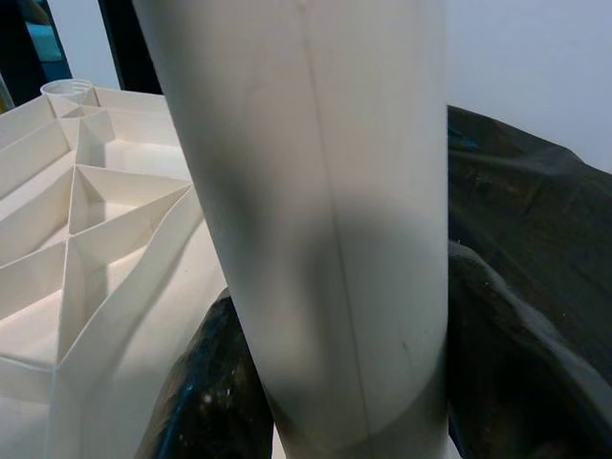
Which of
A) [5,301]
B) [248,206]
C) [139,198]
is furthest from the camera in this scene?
[139,198]

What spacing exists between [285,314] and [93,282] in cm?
22.6

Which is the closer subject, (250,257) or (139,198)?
(250,257)

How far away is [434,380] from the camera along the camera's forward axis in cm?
6.4

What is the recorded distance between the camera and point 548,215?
40.9 centimetres

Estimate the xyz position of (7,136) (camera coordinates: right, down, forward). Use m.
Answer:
(-0.255, -0.075, 0.326)

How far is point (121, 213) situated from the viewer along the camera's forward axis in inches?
11.32

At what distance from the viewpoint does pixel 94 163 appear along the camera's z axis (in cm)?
33.3

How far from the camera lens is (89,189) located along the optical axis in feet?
0.982

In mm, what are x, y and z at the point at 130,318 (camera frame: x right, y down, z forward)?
(-104, 55, 225)

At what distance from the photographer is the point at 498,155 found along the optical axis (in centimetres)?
43.9

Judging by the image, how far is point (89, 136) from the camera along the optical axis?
361 millimetres

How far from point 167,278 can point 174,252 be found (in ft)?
0.075

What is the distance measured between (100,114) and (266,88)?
40.2cm

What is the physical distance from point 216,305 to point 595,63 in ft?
1.503

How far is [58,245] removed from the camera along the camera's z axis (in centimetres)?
24.3

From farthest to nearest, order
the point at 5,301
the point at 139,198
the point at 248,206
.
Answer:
the point at 139,198 > the point at 5,301 > the point at 248,206

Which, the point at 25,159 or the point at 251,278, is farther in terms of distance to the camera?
the point at 25,159

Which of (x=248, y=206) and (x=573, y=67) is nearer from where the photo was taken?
(x=248, y=206)

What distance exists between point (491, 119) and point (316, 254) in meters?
0.454

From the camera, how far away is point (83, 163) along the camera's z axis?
32.6cm

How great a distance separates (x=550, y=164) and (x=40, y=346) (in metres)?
0.468

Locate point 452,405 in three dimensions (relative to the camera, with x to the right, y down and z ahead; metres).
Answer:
(0.025, 0.031, 0.067)
